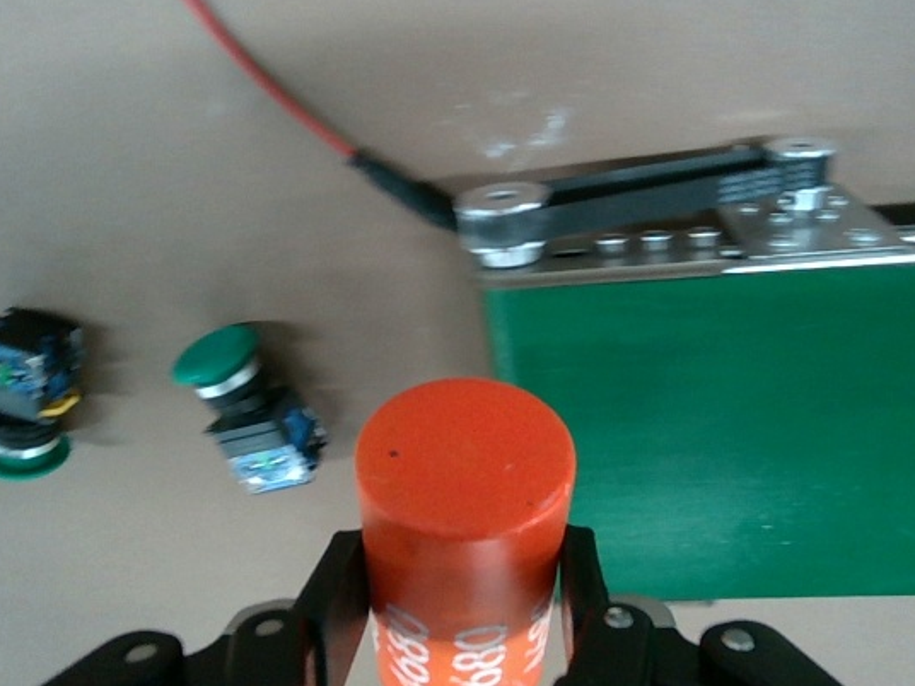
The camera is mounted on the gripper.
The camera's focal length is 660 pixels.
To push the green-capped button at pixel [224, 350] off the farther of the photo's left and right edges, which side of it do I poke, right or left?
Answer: Left.
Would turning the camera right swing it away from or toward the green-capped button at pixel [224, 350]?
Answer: Away from.
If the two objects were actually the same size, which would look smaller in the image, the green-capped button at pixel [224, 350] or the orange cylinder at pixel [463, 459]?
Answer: The green-capped button.
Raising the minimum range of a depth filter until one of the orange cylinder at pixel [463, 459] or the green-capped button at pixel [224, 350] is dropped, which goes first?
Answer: The orange cylinder.
